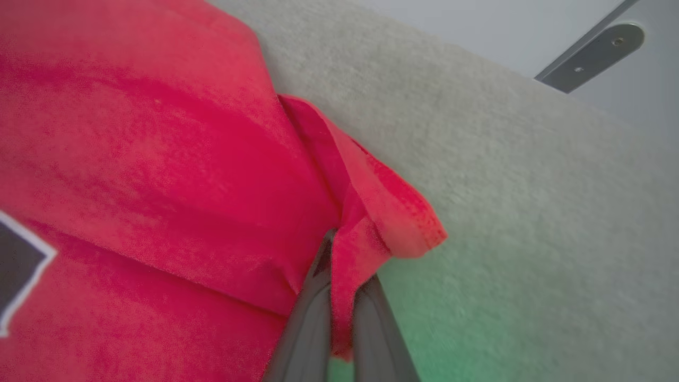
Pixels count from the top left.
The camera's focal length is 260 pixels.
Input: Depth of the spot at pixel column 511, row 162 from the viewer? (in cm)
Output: Around 15.1 cm.
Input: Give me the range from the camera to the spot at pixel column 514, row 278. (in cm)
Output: Around 13.3 cm.
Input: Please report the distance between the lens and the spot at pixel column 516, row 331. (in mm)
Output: Around 127 mm.
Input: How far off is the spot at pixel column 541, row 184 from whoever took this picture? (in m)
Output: Around 0.150 m.
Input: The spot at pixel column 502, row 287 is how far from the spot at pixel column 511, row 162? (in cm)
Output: Around 7.1 cm.
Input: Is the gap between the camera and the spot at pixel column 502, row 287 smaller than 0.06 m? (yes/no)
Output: No.
